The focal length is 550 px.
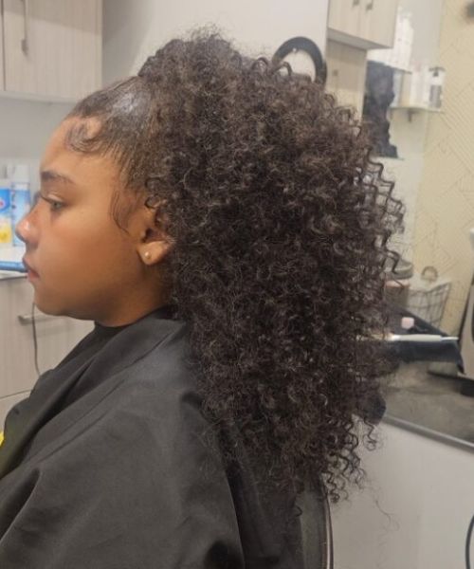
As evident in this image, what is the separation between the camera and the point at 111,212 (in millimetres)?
636

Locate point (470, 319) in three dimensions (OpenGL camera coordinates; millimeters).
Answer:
(619, -92, -1458)

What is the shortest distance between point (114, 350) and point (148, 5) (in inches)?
73.2

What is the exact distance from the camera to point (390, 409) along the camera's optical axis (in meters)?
1.51

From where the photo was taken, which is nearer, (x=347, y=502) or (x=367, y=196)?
(x=367, y=196)

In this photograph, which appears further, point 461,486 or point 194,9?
point 194,9

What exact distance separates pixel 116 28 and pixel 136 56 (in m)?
0.16

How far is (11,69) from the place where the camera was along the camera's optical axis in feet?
6.03

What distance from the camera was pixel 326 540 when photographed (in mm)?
686

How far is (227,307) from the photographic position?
0.61 meters

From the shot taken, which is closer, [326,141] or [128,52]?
[326,141]

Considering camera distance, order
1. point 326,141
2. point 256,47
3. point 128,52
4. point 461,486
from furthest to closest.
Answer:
point 128,52
point 256,47
point 461,486
point 326,141

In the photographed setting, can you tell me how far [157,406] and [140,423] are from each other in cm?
2

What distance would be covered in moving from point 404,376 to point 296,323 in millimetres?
983

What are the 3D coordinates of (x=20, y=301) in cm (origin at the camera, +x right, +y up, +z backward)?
(-72, -6, -184)

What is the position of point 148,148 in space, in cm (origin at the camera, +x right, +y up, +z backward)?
(-10, 16, -63)

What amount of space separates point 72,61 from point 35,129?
391 millimetres

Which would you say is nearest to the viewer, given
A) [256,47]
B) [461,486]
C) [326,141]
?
[326,141]

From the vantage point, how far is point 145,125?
632 millimetres

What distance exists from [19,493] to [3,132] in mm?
1928

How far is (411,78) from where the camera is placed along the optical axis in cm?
156

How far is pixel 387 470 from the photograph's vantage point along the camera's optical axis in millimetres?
1472

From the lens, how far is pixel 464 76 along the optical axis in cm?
145
